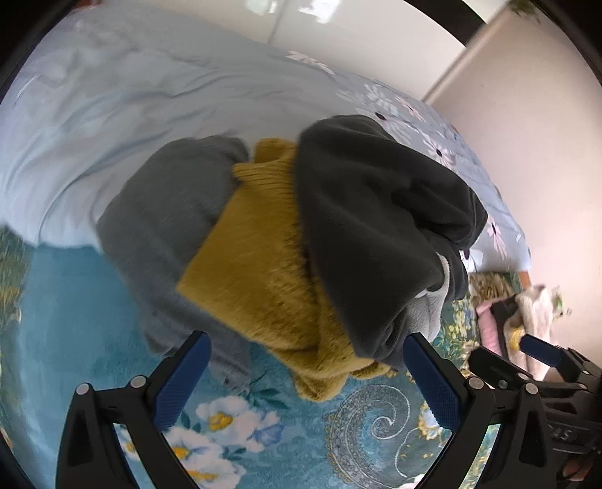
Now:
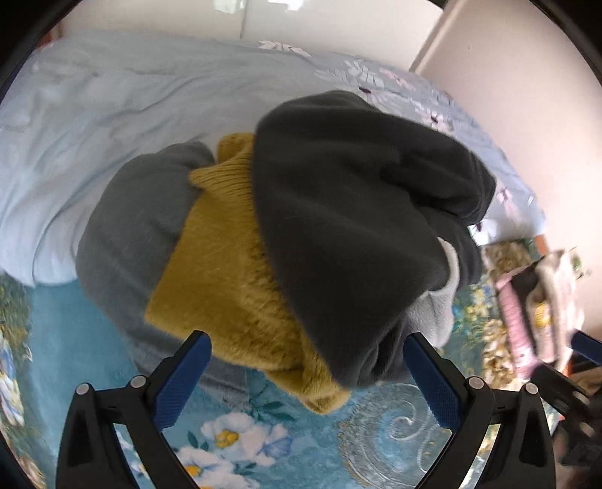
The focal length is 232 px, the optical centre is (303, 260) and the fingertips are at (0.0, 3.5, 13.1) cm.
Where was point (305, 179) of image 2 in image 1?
[339, 190]
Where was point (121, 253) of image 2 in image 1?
[157, 224]
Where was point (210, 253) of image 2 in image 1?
[246, 239]
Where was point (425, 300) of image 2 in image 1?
[422, 299]
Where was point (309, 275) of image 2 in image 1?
[339, 266]
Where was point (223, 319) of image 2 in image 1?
[251, 297]
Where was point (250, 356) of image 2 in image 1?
[271, 333]
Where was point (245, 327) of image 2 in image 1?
[269, 307]
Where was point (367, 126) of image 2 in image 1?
[387, 154]
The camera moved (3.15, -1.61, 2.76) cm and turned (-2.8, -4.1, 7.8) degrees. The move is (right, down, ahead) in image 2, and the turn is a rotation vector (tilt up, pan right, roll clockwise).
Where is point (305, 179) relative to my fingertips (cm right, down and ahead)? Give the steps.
Same point in image 1: (339, 190)
Lens distortion: small
Without the rotation = (339, 190) rotated by (2.8, 4.1, -7.8) degrees = (346, 171)
Parallax in x = 346 − 305 = 41 px
Pixels from centre = 346 − 303 = 43 px
Depth = (focal length × move right − pixels from centre × move ahead) / parallax = (232 × 3.15 − 43 × 2.76) / 41 = (730.8 − 118.68) / 41 = 612.12 / 41 = 14.9 cm
Right of the camera ≈ 0.1 cm
Down from the camera ≈ -5.5 cm
From the fingertips = (right, down, depth) − fingertips = (0.1, -5.5, 14.9) − (0.0, 3.5, 13.1) = (0.1, -9.0, 1.8) cm
Is that point where the fingertips would close? no
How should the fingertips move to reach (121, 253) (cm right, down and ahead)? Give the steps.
Same point in image 1: (157, 224)
Lens distortion: too large to triangulate
Depth by eye ≈ 14.0 cm
Right of the camera ≈ -14.2 cm
Down from the camera ≈ -0.6 cm
From the fingertips = (right, down, depth) − fingertips = (-14.2, -0.6, 14.0) − (0.0, 3.5, 13.1) = (-14.2, -4.1, 0.9) cm
Is that point where the fingertips would close? no
